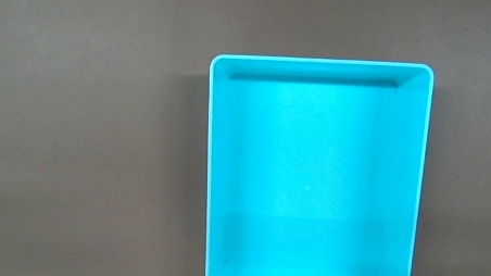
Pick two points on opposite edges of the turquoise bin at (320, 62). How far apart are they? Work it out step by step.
Physical span ~ 23.9 cm
Edges: (207, 190), (420, 202)
Apparent span = sqrt((420 - 207)**2 + (202 - 190)**2) = 213 px
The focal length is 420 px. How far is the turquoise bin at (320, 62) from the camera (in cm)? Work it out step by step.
Depth = focal length * physical span / apparent span = 420 * 23.9 / 213 = 47.1 cm
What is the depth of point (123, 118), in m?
0.55
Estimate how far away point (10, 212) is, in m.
0.58
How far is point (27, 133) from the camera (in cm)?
56.1
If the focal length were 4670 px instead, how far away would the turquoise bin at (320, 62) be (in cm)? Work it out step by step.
Depth = focal length * physical span / apparent span = 4670 * 23.9 / 213 = 524.0 cm
